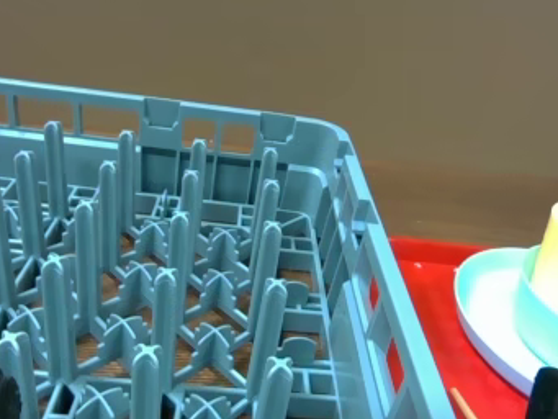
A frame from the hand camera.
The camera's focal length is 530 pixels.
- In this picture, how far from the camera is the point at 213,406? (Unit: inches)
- 10.8 inches.
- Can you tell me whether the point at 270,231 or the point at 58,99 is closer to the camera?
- The point at 270,231.
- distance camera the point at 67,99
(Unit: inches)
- 16.5 inches.
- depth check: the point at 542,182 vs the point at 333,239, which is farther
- The point at 542,182.
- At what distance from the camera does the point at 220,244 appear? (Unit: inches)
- 15.9 inches.
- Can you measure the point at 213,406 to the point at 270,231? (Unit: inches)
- 4.8 inches.
